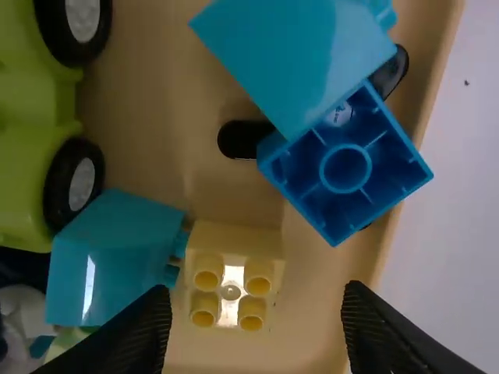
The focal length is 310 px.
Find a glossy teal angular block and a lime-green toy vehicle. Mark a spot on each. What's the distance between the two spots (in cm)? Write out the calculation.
Glossy teal angular block: at (112, 257), depth ~ 8.7 cm
Lime-green toy vehicle: at (34, 132), depth ~ 8.0 cm
Gap across the image ~ 3.9 cm
Depth gap = 8.7 - 8.0 = 0.7 cm
Straight-line distance = sqrt(gap across the image**2 + depth gap**2) = sqrt(3.9**2 + 0.7**2) = 4.0 cm
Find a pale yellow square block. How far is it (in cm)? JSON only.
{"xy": [235, 272], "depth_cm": 9.7}
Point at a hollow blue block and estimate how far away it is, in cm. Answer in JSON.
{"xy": [347, 167], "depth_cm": 8.1}
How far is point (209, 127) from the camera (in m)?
0.10
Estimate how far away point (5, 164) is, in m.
0.08
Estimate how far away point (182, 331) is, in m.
0.14
